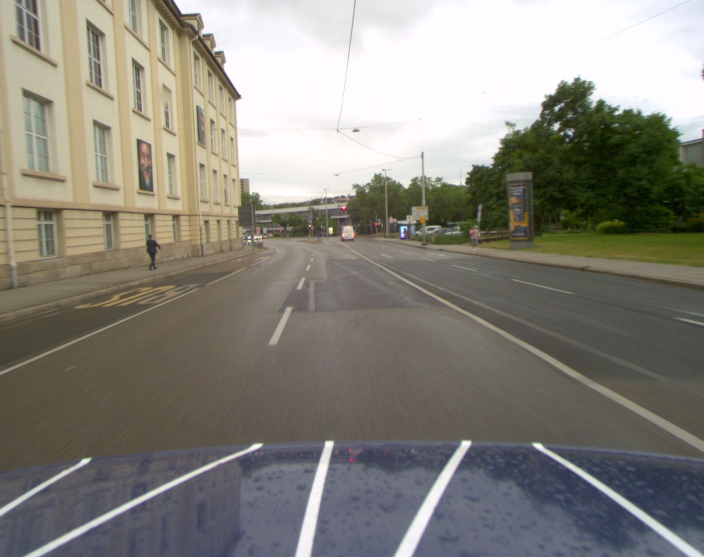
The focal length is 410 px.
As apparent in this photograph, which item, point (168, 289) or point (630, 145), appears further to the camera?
point (630, 145)

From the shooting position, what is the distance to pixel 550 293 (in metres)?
10.4

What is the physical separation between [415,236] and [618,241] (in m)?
32.2

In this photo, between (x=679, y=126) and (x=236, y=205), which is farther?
(x=236, y=205)

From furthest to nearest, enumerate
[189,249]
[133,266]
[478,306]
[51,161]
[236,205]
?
[236,205] > [189,249] > [133,266] > [51,161] > [478,306]

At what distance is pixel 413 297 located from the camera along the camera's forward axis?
32.7 feet

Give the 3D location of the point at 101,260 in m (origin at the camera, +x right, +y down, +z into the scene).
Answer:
(-11.86, -0.89, 18.42)

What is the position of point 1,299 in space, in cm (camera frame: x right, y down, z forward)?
(-1043, 60, 1151)

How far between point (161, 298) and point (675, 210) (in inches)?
1748

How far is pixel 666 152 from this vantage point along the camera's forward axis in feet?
107

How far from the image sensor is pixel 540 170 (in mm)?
35433

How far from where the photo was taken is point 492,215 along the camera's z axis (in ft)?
232

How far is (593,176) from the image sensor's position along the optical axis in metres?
34.8

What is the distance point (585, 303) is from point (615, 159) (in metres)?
31.5

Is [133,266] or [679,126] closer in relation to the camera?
[133,266]

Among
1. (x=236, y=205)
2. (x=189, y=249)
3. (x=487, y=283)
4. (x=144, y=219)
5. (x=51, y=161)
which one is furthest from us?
(x=236, y=205)

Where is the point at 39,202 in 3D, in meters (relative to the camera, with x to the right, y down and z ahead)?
(-11.93, -2.89, 14.52)

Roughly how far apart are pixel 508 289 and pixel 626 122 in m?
30.2

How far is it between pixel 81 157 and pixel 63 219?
10.4 feet

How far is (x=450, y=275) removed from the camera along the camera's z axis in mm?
14554

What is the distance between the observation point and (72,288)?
13.6 meters

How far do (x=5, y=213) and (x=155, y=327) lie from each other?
31.3 ft

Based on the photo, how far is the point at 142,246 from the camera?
22.8 metres
